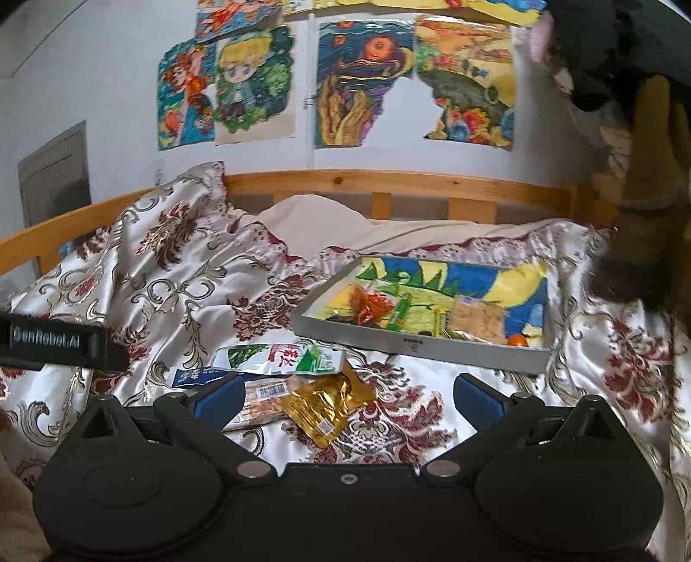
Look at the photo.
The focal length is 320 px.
Q: Estimate depth: the satin floral bedspread located at (151, 268).
A: I'd say 51 centimetres.
Q: Estimate depth: the white-green packet located at (281, 357).
A: I'd say 36 centimetres.
Q: Estimate depth: the blue packet located at (190, 375).
A: I'd say 34 centimetres.
Q: Estimate depth: the shallow grey box located at (415, 344).
A: I'd say 38 centimetres.
Q: Estimate depth: the wooden bed rail located at (389, 182).
A: I'd say 74 centimetres.
